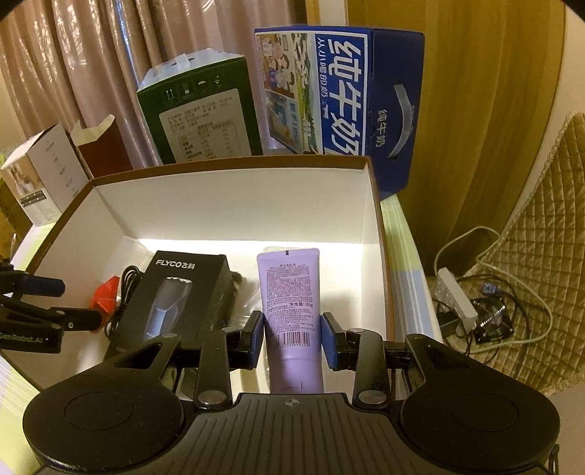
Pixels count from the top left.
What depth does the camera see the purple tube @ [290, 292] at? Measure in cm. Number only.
15.0
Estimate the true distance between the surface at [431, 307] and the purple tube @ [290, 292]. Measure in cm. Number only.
18.1
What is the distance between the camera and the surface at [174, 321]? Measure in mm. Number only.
201
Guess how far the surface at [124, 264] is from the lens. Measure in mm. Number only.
331
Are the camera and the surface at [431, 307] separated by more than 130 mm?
Yes.
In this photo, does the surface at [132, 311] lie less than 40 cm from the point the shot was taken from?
Yes.
